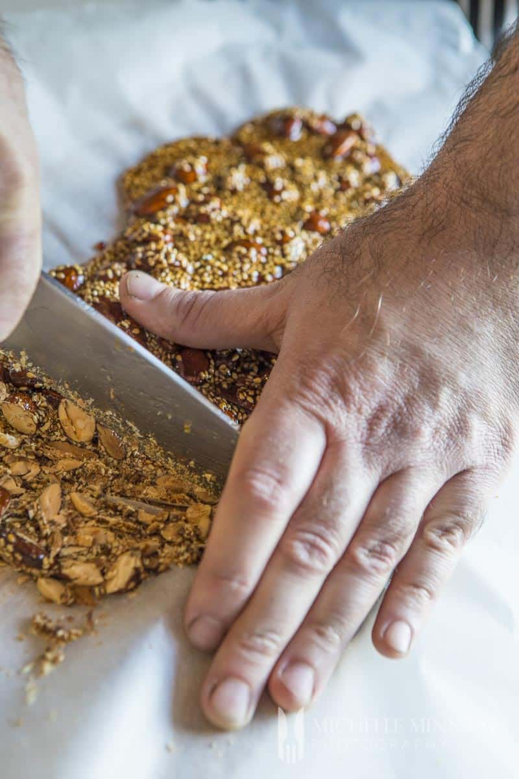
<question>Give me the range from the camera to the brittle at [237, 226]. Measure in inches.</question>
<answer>Roughly 15.3 in.</answer>
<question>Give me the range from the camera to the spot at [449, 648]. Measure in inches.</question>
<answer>Roughly 12.3 in.</answer>
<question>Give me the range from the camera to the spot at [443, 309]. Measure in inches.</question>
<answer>Roughly 12.5 in.</answer>
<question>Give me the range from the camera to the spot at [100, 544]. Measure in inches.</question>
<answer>Roughly 11.6 in.</answer>
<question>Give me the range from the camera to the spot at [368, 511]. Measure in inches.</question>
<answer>Roughly 11.5 in.</answer>
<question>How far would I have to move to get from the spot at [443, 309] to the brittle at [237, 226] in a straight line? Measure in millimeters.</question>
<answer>It comes to 103 mm.</answer>
